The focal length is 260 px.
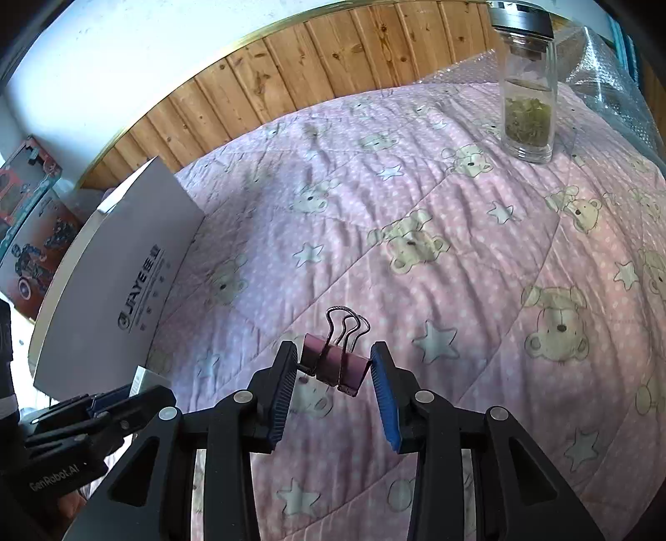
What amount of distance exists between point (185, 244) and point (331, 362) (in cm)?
27.9

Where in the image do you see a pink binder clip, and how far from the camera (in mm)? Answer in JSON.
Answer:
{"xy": [335, 364], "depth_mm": 115}

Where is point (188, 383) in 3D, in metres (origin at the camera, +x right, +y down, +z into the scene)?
(-0.124, 0.087, 0.182)

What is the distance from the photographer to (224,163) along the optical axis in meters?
0.448

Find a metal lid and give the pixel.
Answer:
(522, 20)

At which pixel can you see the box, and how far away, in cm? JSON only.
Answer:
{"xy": [120, 283], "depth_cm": 19.3}

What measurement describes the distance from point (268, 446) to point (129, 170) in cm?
88.8

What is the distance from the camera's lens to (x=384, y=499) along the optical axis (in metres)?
0.099

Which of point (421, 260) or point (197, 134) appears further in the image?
point (197, 134)

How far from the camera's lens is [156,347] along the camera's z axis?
220mm

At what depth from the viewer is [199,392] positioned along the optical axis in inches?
6.84

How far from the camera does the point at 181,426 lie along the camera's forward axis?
0.062 m

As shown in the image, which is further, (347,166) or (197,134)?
(197,134)

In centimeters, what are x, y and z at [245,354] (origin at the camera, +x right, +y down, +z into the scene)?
(-6.7, 5.5, 18.1)

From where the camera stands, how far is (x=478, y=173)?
0.207 meters

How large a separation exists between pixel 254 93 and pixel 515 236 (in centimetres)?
56.8

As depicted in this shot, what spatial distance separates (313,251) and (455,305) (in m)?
0.123

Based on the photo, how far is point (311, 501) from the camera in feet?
0.356

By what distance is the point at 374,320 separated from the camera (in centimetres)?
16.4

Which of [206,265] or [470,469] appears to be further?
[206,265]
